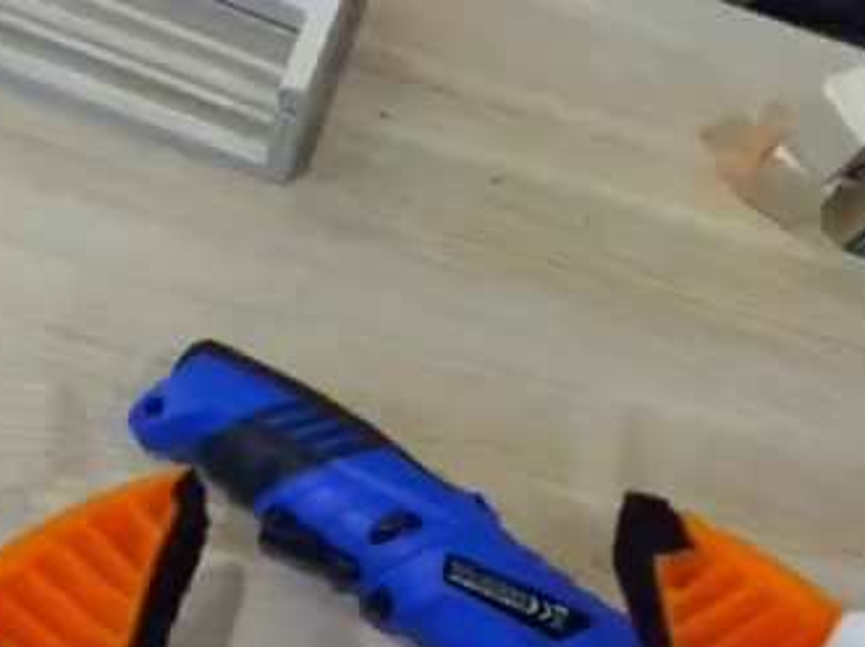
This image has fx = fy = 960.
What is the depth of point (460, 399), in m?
0.360
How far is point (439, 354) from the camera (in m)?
0.364
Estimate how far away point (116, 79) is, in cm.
35.5
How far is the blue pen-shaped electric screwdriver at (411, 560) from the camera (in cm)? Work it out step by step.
Actual size ~ 4.9 cm
Edges: (370, 618), (462, 491)
Apparent size = sqrt((462 - 370)**2 + (618 - 491)**2) = 157 px
Distance from the camera = focal length * actual size / apparent size = 960 * 4.9 / 157 = 30.0 cm
